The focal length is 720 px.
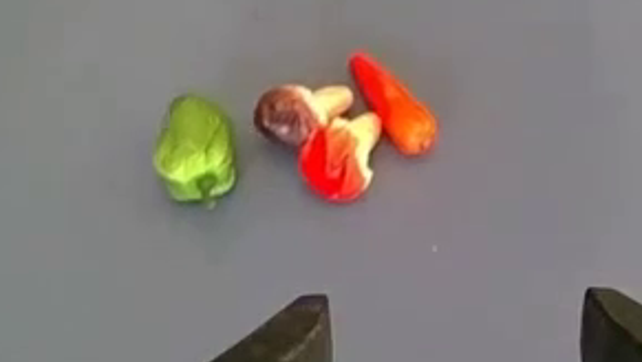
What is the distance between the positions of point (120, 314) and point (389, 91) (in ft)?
0.391

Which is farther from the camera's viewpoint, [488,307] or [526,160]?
[526,160]

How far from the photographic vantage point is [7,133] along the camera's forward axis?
28.9cm

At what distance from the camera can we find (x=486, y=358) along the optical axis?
212mm

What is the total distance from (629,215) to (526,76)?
0.071m

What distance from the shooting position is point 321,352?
0.092 metres

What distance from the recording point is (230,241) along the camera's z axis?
0.248m

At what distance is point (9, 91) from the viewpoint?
30.3 cm

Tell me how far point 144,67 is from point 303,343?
23.7 cm

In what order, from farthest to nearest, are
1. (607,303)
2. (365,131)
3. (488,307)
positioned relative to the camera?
(365,131) → (488,307) → (607,303)

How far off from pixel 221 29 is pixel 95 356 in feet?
0.481

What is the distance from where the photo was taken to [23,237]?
0.852 ft

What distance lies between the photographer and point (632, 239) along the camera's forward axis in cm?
22.9

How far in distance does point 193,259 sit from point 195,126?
4.5 cm

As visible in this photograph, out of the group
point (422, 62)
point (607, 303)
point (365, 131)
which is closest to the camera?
point (607, 303)

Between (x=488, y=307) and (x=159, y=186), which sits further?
(x=159, y=186)

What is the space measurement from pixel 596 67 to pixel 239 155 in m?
0.142

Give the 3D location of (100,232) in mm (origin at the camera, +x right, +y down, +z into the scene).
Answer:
(-76, 18, 256)

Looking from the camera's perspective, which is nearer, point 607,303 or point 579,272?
point 607,303

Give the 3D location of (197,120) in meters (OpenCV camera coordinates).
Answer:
(-0.042, -0.021, 0.251)

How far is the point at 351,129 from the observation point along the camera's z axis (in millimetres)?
245

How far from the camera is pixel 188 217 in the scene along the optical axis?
25.6 cm

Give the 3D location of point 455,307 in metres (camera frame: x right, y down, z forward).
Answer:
(0.043, 0.040, 0.223)
